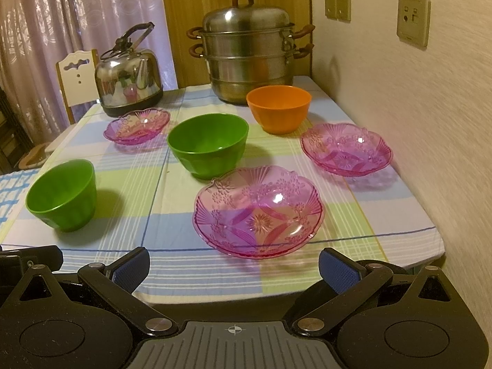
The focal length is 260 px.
### Splitting the photo down the middle, which half would be safe to throw away if the kettle is needed, left or right?
right

### The kettle should sit in the middle of the final image. Adding canvas is not allowed, only trimming: which side, right or left?
right

